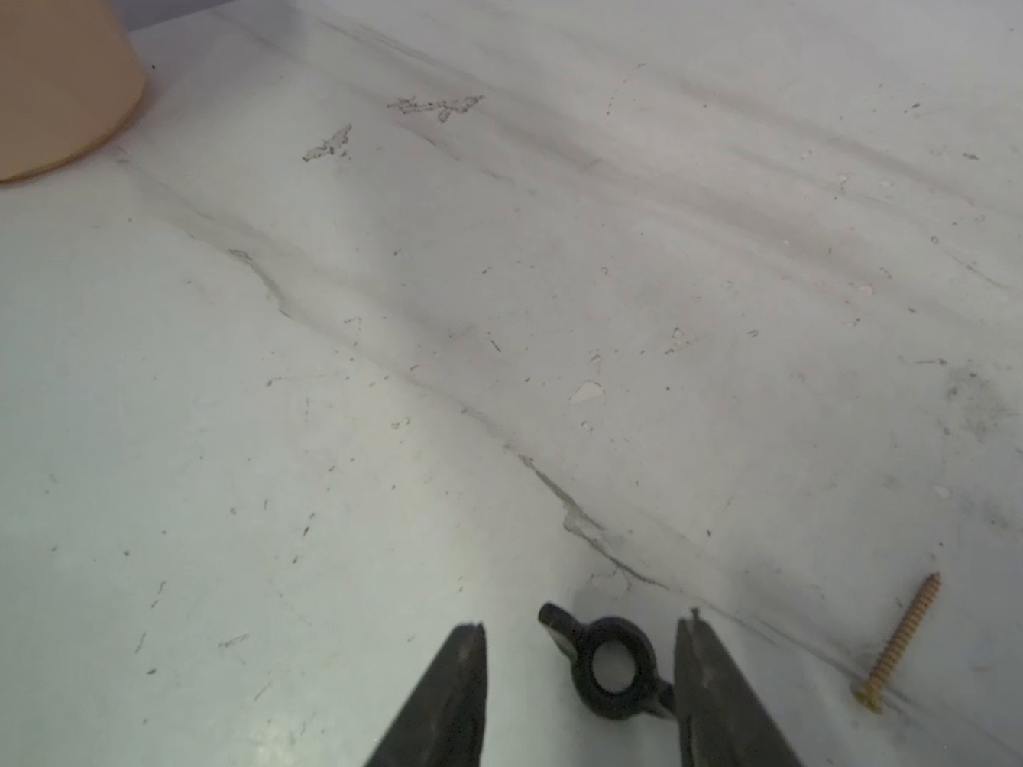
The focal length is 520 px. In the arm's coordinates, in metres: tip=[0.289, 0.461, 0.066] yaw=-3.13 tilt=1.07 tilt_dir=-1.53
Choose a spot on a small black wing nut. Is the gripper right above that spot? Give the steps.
Small black wing nut: pixel (611, 670)
Going straight down, the gripper lands at: (576, 670)
Gap right in the image ~ 0.008 m
Gap up in the image ~ 0.000 m
Image right, in the arm's axes = (cos(yaw), sin(yaw)) = (cos(-3.13), sin(-3.13)) = (-1.000, -0.012)
Image up, in the arm's axes = (-sin(yaw), cos(yaw)) = (0.012, -1.000)
Move = gap right * image right + gap up * image up = 0.008 * (-1.000, -0.012) + 0.000 * (0.012, -1.000) = (-0.008, 0.000) m
Target = tip + move = (0.289, 0.461) + (-0.008, 0.000) = (0.281, 0.461) m
Length of the move = sqrt((-0.008)**2 + 0.000**2) = 0.008 m
Lined up (within 0.02 m)? 0.008 < 0.02, so yes
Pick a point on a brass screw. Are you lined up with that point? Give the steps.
Brass screw: pixel (896, 646)
Going straight down, the gripper lands at: (576, 670)
Gap right in the image ~ 0.079 m
Gap up in the image ~ 0.003 m
Image right, in the arm's axes = (cos(yaw), sin(yaw)) = (cos(-3.13), sin(-3.13)) = (-1.000, -0.012)
Image up, in the arm's axes = (-sin(yaw), cos(yaw)) = (0.012, -1.000)
Move = gap right * image right + gap up * image up = 0.079 * (-1.000, -0.012) + 0.003 * (0.012, -1.000) = (-0.079, -0.004) m
Target = tip + move = (0.289, 0.461) + (-0.079, -0.004) = (0.210, 0.457) m
Length of the move = sqrt((-0.079)**2 + (-0.004)**2) = 0.079 m
Lined up (within 0.02 m)? 0.079 >= 0.02, so no
